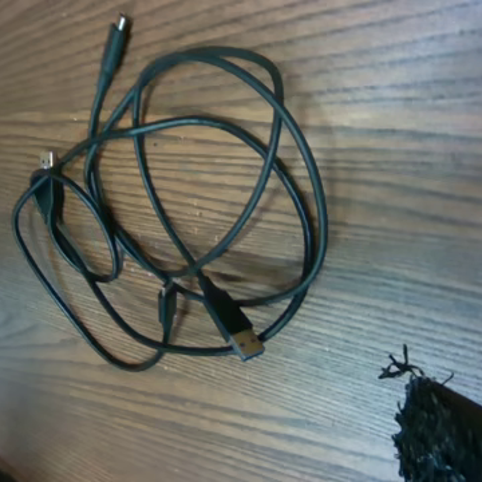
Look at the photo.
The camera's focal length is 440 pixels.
With respect to the gripper tips, the lateral displacement of the plug seen at column 232, row 322 is 2 centimetres right.
In this image, the depth of the plug seen at column 232, row 322 is roughly 21 centimetres.
